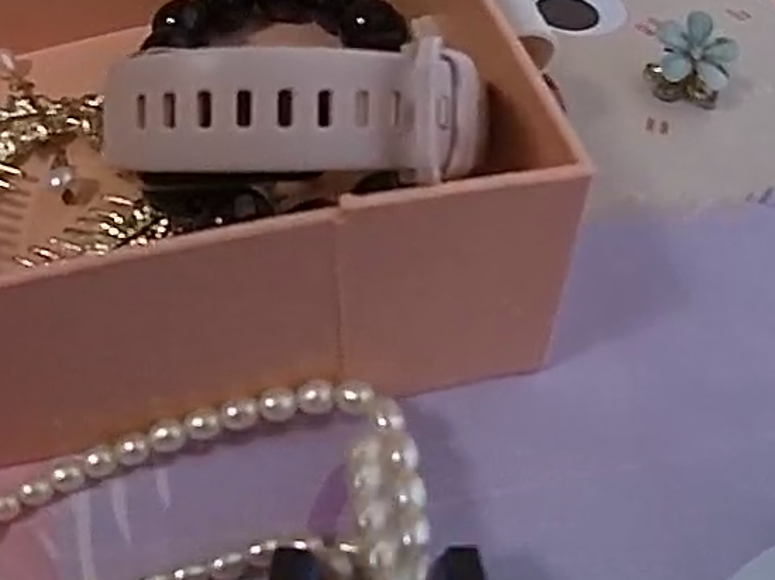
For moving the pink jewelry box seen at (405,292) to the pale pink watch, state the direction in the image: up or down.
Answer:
up
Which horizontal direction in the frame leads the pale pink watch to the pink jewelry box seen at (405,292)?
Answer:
right
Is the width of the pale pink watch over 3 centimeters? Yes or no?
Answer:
no
